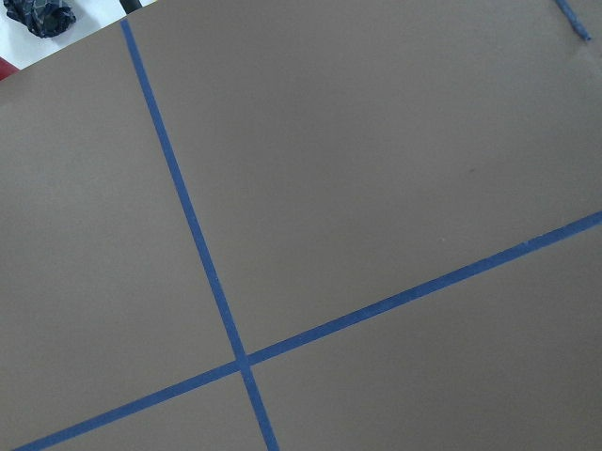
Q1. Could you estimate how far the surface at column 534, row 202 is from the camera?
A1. 37.5cm

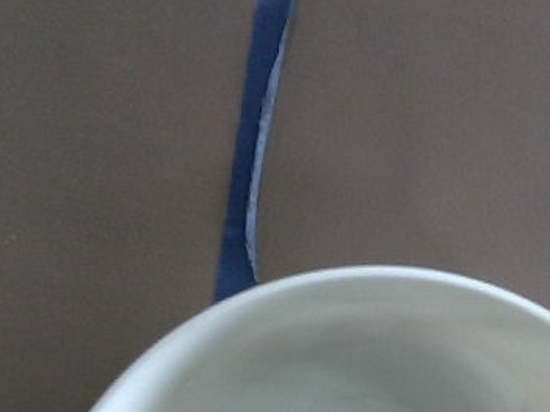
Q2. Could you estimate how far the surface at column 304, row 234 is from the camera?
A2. 17.3cm

